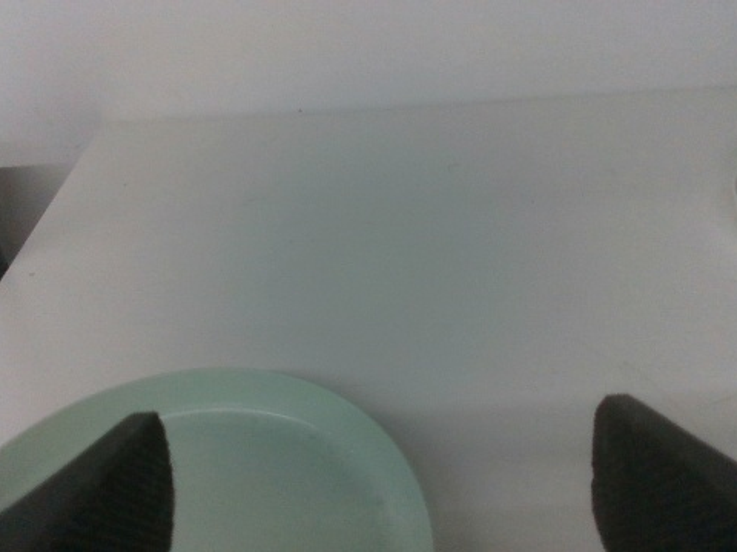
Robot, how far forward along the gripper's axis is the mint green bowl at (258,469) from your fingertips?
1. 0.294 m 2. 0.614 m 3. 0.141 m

3.

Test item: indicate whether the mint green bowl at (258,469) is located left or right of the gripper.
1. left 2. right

1.

